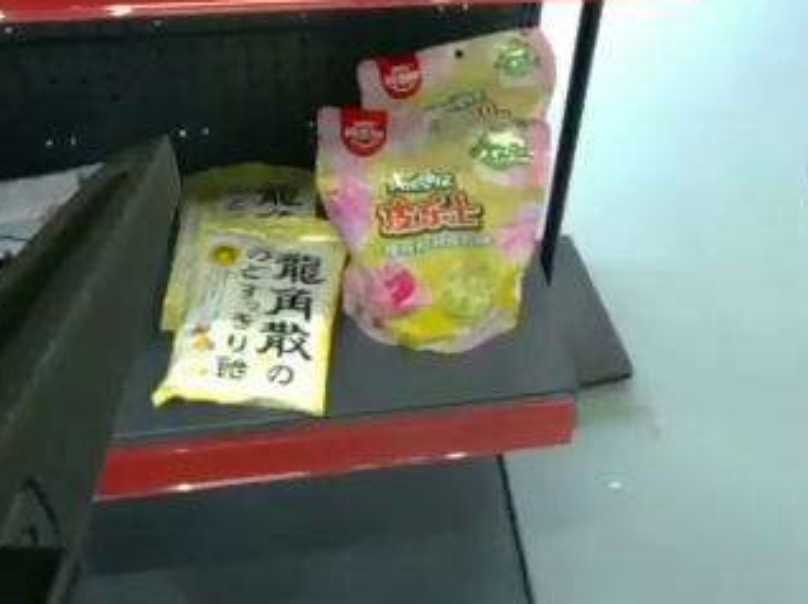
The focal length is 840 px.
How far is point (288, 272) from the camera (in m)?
0.731
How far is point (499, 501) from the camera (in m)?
1.048
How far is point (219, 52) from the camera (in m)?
0.772
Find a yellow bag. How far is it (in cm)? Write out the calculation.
Position in the image: (260, 313)
Edges: (189, 305), (335, 326)
Apparent size = √((335 - 189)² + (326 - 305)²) = 148 px
Real size ≈ 12.2 cm
Depth = focal length · real size / apparent size = 840 · 12.2 / 148 = 69.2 cm
